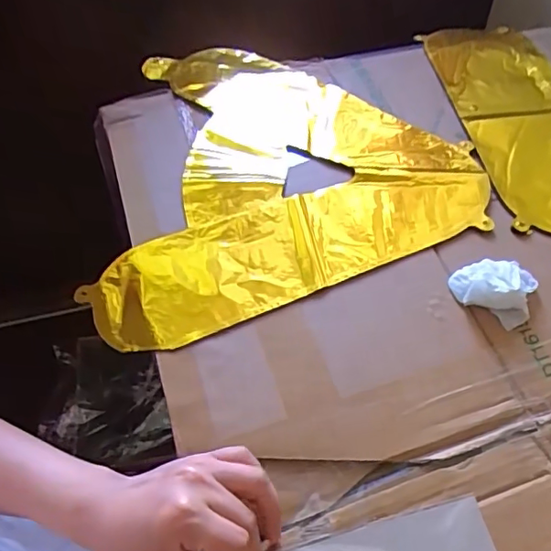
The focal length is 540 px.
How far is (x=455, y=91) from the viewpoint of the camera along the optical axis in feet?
2.066

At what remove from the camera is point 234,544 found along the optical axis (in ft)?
0.951

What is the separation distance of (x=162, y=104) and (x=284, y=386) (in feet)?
1.224

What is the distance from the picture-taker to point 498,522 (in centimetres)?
32.6

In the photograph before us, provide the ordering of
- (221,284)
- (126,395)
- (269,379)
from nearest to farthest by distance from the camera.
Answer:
(269,379) → (221,284) → (126,395)

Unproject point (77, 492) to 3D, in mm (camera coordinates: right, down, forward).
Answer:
(-120, 133, 329)

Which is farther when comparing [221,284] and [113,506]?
[221,284]

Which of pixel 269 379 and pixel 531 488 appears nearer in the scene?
pixel 531 488

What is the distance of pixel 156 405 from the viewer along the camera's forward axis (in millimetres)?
931

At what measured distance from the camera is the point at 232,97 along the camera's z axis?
0.611m

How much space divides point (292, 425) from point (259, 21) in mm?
989

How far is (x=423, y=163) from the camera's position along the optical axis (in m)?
0.537

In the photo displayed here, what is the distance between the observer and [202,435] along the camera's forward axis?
0.376 metres

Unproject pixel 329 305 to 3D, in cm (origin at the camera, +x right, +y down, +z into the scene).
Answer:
(4.5, 2.5, 43.8)

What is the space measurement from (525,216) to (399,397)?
0.230 m

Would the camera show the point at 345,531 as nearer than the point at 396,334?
Yes

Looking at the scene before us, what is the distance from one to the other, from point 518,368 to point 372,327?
11.8 cm

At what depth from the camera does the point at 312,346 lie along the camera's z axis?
415mm

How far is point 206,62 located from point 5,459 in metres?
0.493

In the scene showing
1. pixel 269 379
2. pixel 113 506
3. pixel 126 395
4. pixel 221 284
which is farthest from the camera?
pixel 126 395

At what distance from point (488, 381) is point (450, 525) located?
0.116 m

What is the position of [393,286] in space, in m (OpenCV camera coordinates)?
(0.100, 0.009, 0.445)

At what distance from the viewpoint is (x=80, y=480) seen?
1.110 feet
